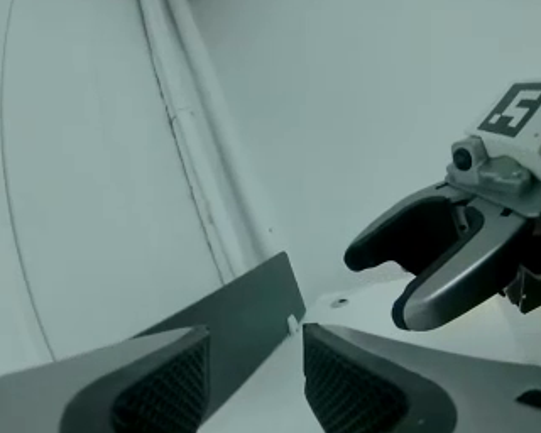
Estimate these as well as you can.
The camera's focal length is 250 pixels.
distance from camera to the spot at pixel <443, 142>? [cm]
From the look of it, the spot at pixel <443, 142> is 80.2 cm from the camera.
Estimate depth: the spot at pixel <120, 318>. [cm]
Along the camera's viewing axis, the spot at pixel <120, 318> is 51.7 cm out.
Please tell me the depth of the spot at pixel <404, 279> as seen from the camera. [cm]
From the viewpoint of this photo, the spot at pixel <404, 279> is 90.5 cm away.
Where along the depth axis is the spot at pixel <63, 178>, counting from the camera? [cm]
In this image, the depth of the spot at pixel <63, 178> is roughly 49.0 cm.
